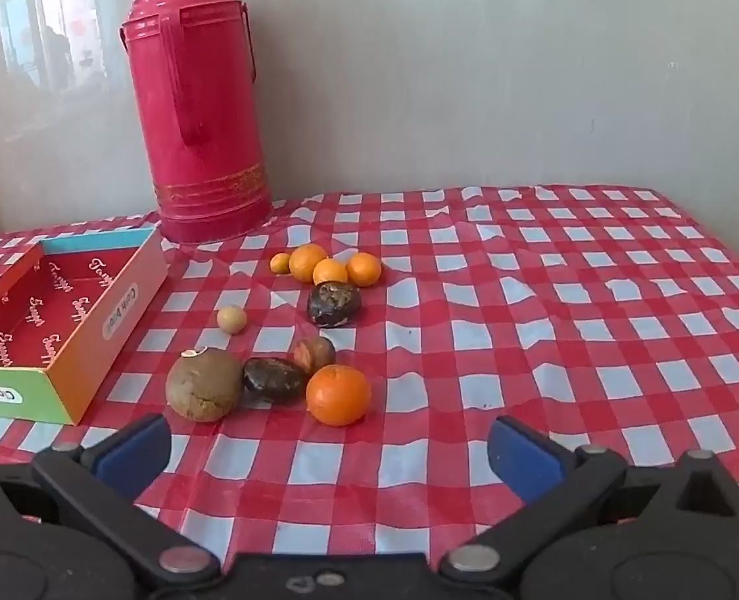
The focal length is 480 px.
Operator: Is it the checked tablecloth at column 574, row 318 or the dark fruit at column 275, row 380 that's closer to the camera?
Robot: The dark fruit
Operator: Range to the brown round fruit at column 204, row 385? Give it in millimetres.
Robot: Around 304mm
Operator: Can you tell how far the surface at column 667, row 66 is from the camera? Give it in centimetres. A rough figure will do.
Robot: Around 57cm
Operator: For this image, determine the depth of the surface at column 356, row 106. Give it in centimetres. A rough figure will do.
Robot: Around 63cm
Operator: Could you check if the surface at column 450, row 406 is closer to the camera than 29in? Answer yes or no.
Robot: Yes
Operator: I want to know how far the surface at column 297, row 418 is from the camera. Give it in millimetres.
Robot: Around 321mm
